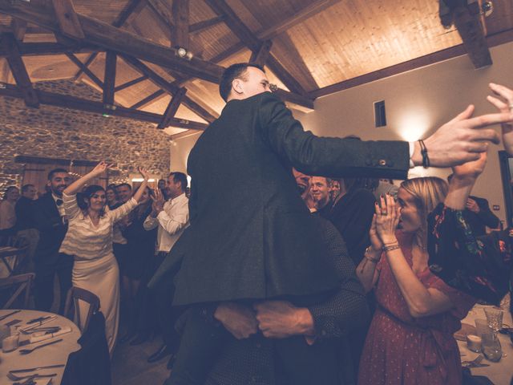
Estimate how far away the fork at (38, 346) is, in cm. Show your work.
Opposite edges: (20, 353), (61, 337)
Real span parallel to the image plane ≈ 23.6 cm
Apparent span = √((61 - 20)² + (353 - 337)²) = 44 px
Focal length ≈ 290 px
Depth = focal length · real span / apparent span = 290 · 23.6 / 44 = 155.5 cm
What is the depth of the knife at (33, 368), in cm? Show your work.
Opposite edges: (8, 372), (64, 365)
Real span parallel to the image plane ≈ 27.2 cm
Apparent span = √((64 - 8)² + (372 - 365)²) = 56 px
Depth = focal length · real span / apparent span = 290 · 27.2 / 56 = 140.9 cm
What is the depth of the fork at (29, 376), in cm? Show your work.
Opposite edges: (7, 376), (55, 377)
Real span parallel to the image plane ≈ 22.0 cm
Apparent span = √((55 - 7)² + (377 - 376)²) = 48 px
Depth = focal length · real span / apparent span = 290 · 22.0 / 48 = 132.9 cm
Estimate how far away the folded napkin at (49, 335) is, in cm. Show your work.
Opposite edges: (30, 341), (71, 328)
Real span parallel to the image plane ≈ 25.3 cm
Apparent span = √((71 - 30)² + (341 - 328)²) = 43 px
Depth = focal length · real span / apparent span = 290 · 25.3 / 43 = 170.6 cm
